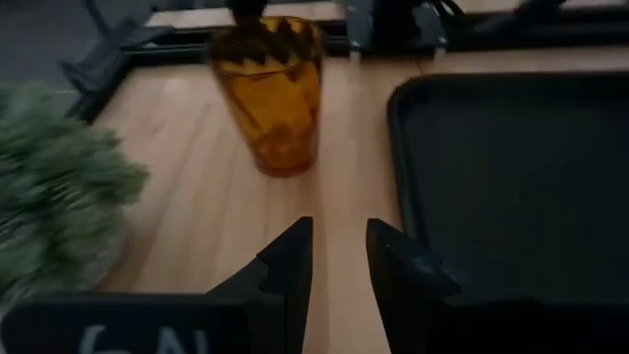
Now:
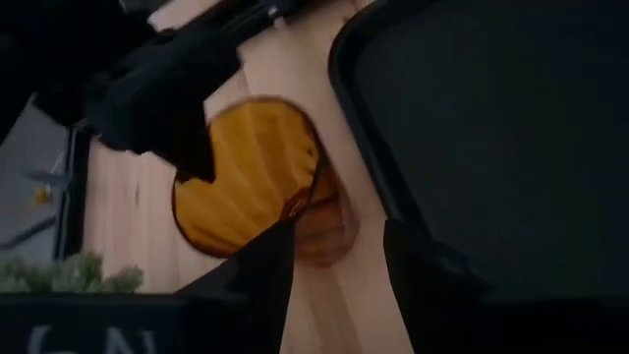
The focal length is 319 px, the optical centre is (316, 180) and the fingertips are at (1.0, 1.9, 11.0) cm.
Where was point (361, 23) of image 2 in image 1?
[428, 83]
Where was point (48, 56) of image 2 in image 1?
out of view
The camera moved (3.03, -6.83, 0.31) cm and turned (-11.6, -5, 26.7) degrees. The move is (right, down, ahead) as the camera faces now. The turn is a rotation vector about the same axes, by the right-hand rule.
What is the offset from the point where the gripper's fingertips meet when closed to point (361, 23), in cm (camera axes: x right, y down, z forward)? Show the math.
Match in image 1: (428, 83)
Lens distortion: small
With the camera's turn undone = (428, 83) rotated by (11.6, 5, -26.7) degrees = (393, -50)
Disparity in y = -50 − 23 = -73 px
Pixels from centre = -50 − 180 = -230 px
Depth = (focal length × move down − pixels from centre × move ahead) ÷ disparity = (319 × (-6.83) − (-230) × 0.31) ÷ (-73) = (-2178.77 − (-71.3)) ÷ (-73) = -2107.47 ÷ (-73) = 28.9 cm
Right of the camera = (x − centre x) × depth ÷ focal length = (361 − 316) × 28.9 ÷ 319 = 4.1 cm
Down from the camera = (y − centre y) × depth ÷ focal length = (23 − 180) × 28.9 ÷ 319 = -14.2 cm
From the fingertips = (right, down, depth) − fingertips = (4.1, -14.2, 28.9) − (1.0, 1.9, 11.0) = (3.1, -16.1, 17.9) cm
Between the fingers? no
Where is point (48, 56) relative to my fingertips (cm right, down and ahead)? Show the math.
Match in image 1: out of view, so can't triangulate
Depth ≈ 13.6 cm
Right of the camera ≈ -11.6 cm
Down from the camera ≈ -5.3 cm
From the fingertips = (right, down, depth) − fingertips = (-11.6, -5.3, 13.6) − (1.0, 1.9, 11.0) = (-12.6, -7.2, 2.6) cm
Between the fingers? no
